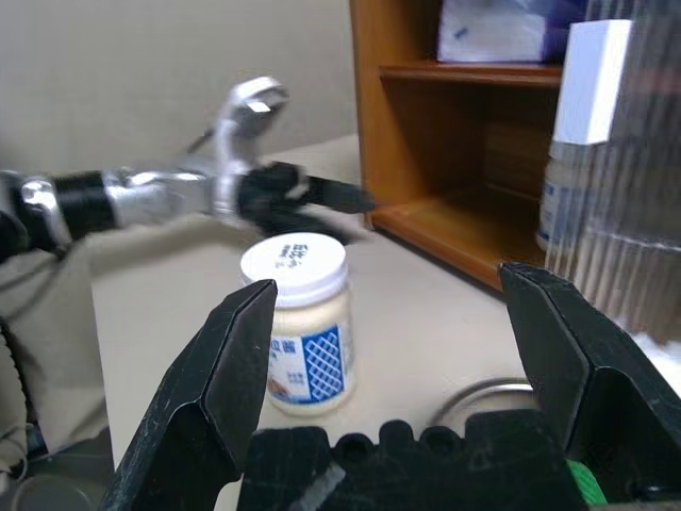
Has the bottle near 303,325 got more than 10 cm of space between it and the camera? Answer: yes
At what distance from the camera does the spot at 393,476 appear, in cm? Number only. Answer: 5.8
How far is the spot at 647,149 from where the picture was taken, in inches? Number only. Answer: 7.7
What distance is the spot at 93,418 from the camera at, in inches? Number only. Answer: 45.9
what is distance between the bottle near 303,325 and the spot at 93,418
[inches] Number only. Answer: 49.3
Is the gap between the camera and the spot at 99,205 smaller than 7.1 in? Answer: no
